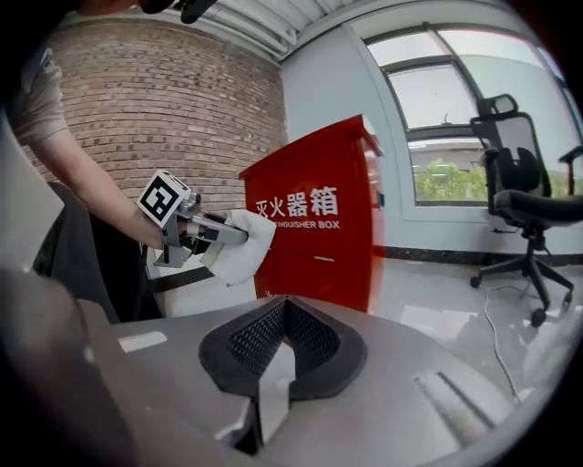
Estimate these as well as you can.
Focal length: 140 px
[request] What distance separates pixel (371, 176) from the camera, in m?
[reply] 0.179 m.
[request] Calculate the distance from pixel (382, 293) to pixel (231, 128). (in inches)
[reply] 60.9 in.
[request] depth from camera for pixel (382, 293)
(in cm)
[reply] 54.4 cm.
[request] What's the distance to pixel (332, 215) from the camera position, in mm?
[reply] 212 mm.
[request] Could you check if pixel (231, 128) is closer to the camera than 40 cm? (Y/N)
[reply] N.
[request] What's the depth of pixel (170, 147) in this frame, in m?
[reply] 0.669 m.
